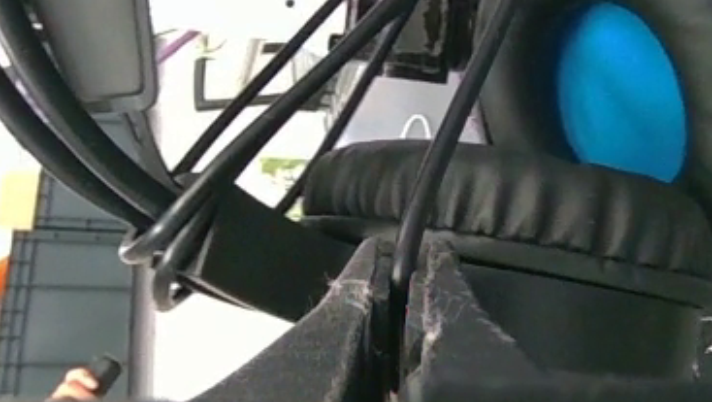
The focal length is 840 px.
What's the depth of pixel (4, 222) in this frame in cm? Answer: 256.4 centimeters.
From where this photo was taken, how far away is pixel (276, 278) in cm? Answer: 17.9 centimeters.
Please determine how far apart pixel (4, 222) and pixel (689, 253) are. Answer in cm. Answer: 261.3 centimeters.
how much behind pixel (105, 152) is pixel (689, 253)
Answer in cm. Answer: 3.0 centimeters.
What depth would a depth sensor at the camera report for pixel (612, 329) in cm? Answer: 18.6 centimeters.
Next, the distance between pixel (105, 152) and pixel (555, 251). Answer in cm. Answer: 9.5 centimeters.
